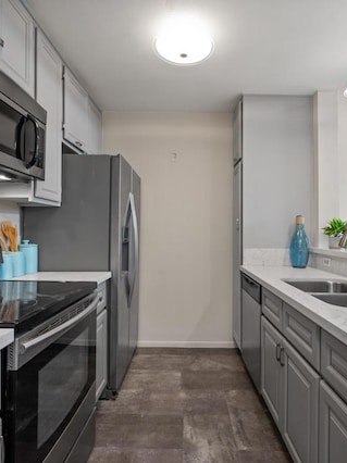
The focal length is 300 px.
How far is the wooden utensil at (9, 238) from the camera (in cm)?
195.5
